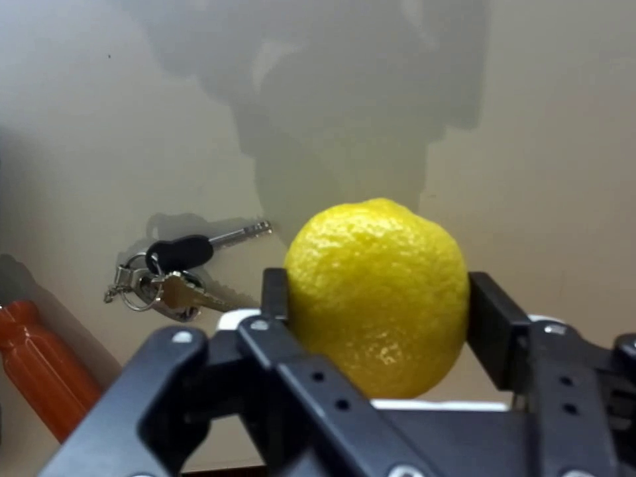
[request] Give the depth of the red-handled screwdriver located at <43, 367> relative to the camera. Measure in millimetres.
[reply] Approximately 230 millimetres
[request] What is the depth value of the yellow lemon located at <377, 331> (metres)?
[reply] Approximately 0.147 metres
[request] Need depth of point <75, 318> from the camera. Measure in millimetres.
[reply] Approximately 250 millimetres
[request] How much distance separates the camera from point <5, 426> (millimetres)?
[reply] Approximately 271 millimetres
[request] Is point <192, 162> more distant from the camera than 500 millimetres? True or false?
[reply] False
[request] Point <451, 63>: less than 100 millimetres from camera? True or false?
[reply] False
